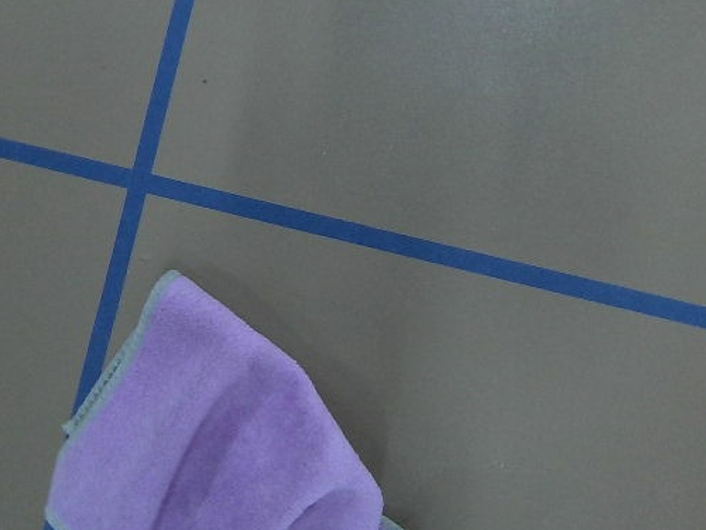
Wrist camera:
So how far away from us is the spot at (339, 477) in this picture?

29.0 cm or so.

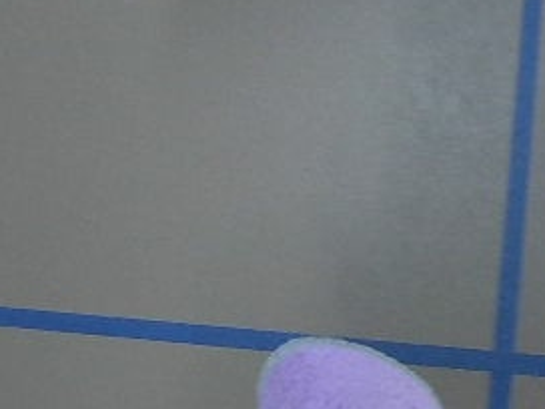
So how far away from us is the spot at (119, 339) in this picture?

45.6 cm or so.

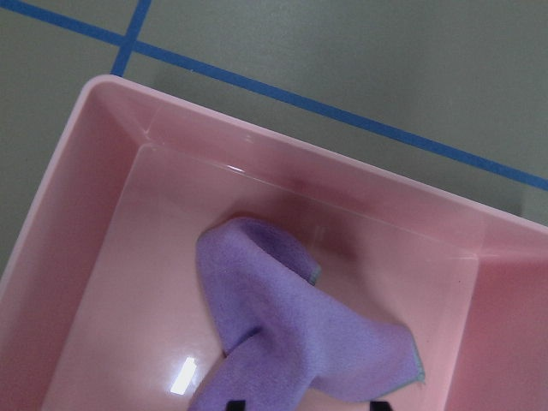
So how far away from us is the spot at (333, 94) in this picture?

34.8 cm or so.

